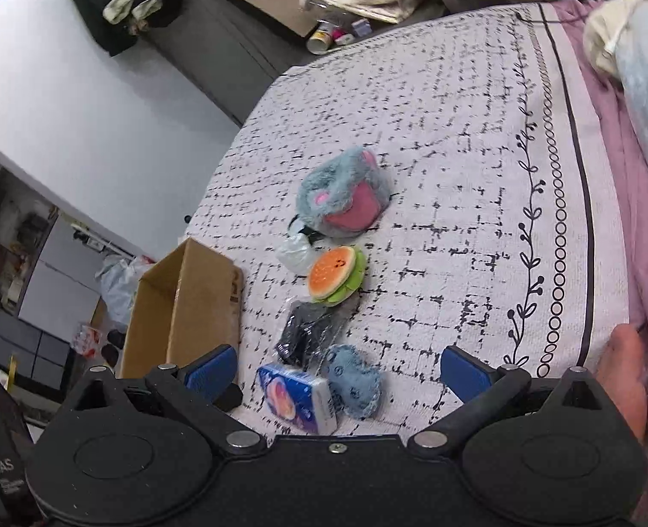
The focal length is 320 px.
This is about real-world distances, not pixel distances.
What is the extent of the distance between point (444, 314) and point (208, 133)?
1723mm

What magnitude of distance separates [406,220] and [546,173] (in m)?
0.14

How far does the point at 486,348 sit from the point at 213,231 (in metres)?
0.48

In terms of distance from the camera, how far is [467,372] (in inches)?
3.91

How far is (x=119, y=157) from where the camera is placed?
1219mm

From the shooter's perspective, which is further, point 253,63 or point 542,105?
point 253,63

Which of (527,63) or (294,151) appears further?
(294,151)

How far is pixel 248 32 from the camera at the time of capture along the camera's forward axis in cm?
110.3

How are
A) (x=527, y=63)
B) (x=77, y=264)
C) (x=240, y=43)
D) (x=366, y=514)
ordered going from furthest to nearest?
(x=77, y=264) > (x=240, y=43) > (x=527, y=63) > (x=366, y=514)

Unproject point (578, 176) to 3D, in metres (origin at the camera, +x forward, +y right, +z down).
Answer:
(0.211, 0.227, -0.080)

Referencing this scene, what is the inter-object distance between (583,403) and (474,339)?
16.3cm

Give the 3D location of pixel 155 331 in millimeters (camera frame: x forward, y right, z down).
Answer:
(428, -257, 100)

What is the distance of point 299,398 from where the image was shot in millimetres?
235

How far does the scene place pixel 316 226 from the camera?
302 mm

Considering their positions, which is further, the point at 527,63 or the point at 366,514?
the point at 527,63

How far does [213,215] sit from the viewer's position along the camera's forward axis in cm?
57.2

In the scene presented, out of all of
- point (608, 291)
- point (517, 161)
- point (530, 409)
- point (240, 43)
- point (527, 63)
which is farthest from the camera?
point (240, 43)

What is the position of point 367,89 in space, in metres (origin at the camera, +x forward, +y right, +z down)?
(0.469, 0.069, -0.288)

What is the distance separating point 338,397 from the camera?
24.5cm

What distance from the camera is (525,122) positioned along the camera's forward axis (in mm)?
250

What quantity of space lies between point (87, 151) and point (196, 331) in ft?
4.40

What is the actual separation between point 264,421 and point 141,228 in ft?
4.54

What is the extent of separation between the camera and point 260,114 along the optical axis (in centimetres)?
67.7
